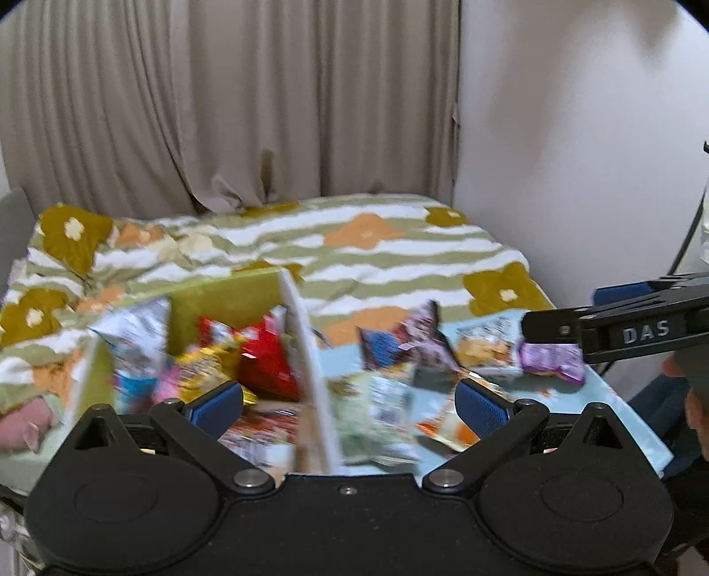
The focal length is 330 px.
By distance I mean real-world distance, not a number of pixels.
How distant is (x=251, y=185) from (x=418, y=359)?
1172 millimetres

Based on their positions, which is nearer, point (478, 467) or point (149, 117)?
point (478, 467)

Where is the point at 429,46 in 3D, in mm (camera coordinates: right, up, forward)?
(358, 1143, 1087)

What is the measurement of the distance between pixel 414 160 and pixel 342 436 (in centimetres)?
143.3

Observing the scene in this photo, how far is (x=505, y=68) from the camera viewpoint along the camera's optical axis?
36.30 inches

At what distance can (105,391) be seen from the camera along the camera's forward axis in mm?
294

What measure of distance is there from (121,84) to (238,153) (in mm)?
626

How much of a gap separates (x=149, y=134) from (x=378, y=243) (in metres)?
1.034

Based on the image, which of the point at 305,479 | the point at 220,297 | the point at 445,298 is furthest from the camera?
the point at 445,298

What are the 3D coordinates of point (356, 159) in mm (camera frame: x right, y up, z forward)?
(37, 668, 1399)

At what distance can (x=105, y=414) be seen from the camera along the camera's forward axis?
2.94 inches

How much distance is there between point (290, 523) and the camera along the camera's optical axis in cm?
4.8

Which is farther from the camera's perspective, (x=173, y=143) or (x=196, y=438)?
(x=173, y=143)

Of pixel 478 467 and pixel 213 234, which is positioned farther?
pixel 213 234

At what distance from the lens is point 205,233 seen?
3.495ft

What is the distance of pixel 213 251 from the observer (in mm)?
1015

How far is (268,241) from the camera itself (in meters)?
1.087

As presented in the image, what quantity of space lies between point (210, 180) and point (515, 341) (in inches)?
48.36

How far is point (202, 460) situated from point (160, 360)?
31.5 centimetres

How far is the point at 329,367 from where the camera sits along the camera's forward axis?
443 mm

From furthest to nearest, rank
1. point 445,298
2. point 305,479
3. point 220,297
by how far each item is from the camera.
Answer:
1. point 445,298
2. point 220,297
3. point 305,479

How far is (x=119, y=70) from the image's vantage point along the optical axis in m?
0.806

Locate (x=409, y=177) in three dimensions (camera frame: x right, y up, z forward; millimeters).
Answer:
(296, 622, 1494)
